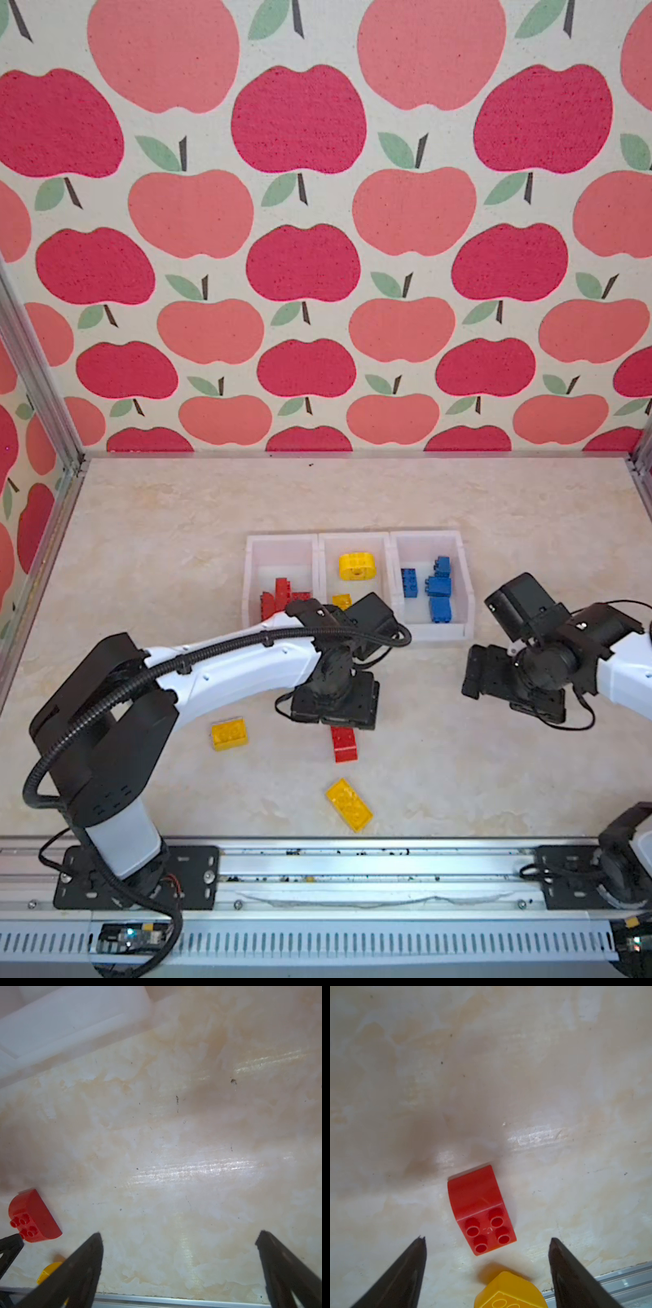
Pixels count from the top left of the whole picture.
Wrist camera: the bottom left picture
Please estimate the real-world length of the red brick at (33, 1220), taking its longest visible dimension. I need it in millimeters.
Answer:
59 millimeters.
Tell me how far into the scene the red brick at (33, 1220) sits, measured from the camera. I need it in millimeters.
Answer:
205 millimeters.
